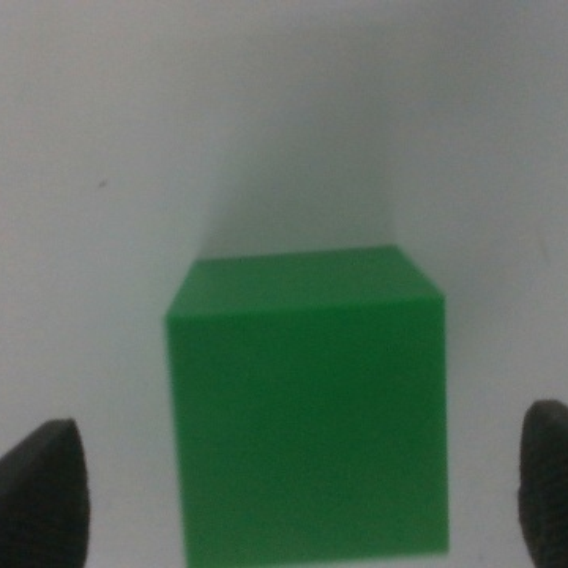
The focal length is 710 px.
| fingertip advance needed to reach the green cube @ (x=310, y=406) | 1 centimeter |
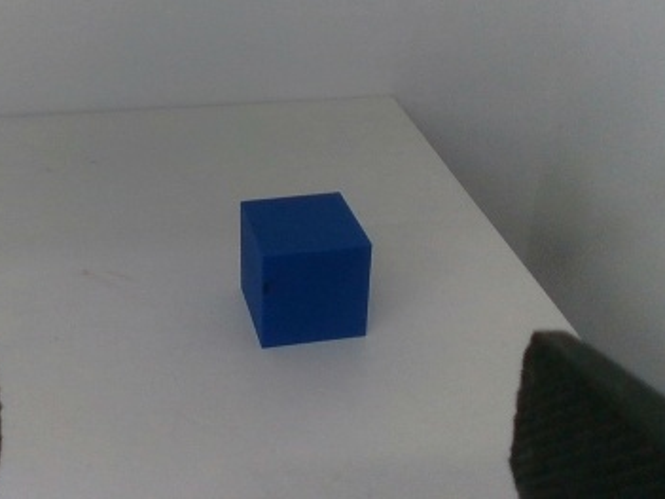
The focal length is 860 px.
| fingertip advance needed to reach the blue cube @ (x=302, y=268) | 24 centimeters |
